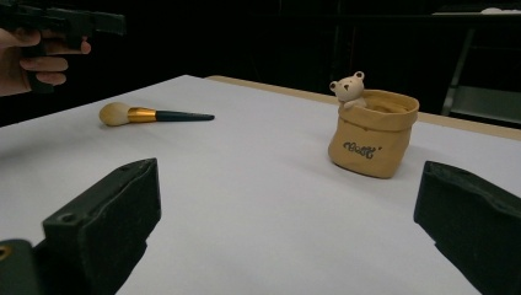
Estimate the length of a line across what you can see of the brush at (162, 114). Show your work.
Real size: about 16.0 cm
Opposite edges: (100, 114), (199, 114)
Size in pixels = 199 - 100 = 99 px
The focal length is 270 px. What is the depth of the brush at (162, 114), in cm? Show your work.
Distance from the camera = focal length * real size / size in pixels = 270 * 16.0 / 99 = 43.6 cm
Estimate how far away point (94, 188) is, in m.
0.068
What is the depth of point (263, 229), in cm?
23.6
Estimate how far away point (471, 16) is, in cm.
87.5
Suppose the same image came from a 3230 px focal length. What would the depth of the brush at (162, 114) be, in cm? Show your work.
Distance from the camera = focal length * real size / size in pixels = 3230 * 16.0 / 99 = 522.0 cm
